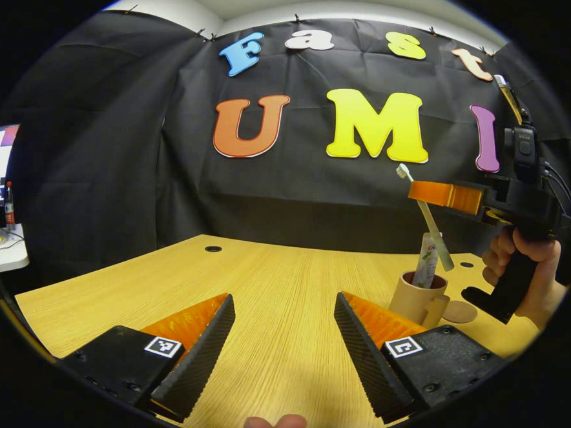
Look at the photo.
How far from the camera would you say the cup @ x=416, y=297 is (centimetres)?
~20.8 centimetres
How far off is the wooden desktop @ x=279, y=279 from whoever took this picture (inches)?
~16.4 inches
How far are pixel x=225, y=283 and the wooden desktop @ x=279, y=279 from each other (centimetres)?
~11.4 centimetres
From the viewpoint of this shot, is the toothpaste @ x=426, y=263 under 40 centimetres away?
yep
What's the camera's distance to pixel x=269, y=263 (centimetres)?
~51.2 centimetres
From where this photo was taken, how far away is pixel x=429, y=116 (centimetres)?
~52.5 centimetres
